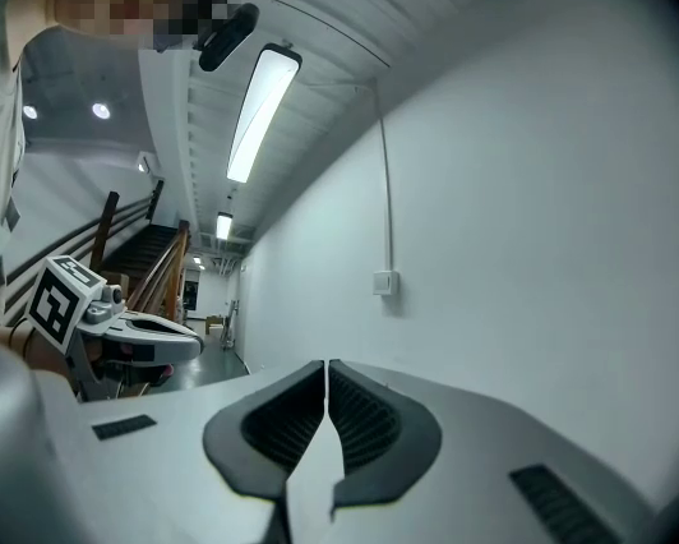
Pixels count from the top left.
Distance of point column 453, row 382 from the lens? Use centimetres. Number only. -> 45.6
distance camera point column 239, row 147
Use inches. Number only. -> 42.2
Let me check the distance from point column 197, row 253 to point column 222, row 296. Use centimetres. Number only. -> 130.1
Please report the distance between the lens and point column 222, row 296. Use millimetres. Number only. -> 4443
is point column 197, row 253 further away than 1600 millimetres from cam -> Yes
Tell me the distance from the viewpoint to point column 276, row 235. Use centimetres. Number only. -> 214.6
